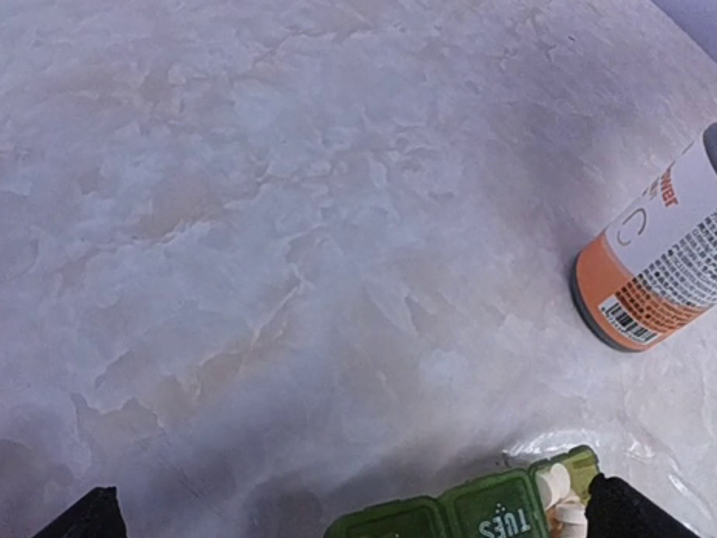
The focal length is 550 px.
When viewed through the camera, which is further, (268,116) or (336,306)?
(268,116)

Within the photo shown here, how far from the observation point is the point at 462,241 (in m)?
0.208

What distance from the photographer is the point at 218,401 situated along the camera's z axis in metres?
0.147

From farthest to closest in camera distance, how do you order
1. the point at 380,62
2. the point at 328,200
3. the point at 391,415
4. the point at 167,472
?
the point at 380,62
the point at 328,200
the point at 391,415
the point at 167,472

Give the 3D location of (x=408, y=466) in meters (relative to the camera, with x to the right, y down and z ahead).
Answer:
(0.015, 0.059, 0.155)

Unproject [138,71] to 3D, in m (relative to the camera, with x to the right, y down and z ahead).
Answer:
(-0.088, -0.078, 0.197)

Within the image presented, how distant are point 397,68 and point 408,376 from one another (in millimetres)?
154

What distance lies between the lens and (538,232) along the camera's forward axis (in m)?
0.226

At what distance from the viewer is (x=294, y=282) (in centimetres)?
17.5

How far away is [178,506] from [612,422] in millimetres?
156

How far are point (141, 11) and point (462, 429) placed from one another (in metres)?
0.219

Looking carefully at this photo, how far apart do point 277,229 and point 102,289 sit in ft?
0.201

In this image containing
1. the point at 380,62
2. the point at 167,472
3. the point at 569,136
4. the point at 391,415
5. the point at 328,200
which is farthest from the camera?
the point at 569,136

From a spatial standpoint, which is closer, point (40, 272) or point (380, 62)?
point (40, 272)

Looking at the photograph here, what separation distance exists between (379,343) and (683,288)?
4.32 inches

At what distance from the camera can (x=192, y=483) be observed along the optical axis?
0.133m

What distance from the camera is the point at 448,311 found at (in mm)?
189

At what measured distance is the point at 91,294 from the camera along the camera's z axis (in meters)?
0.148

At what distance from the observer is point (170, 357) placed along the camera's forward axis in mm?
148

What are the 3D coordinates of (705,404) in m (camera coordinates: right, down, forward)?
(0.159, 0.063, 0.212)

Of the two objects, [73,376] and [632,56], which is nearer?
[73,376]

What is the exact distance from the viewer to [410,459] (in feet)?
0.514

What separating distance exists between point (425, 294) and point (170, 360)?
0.291 feet
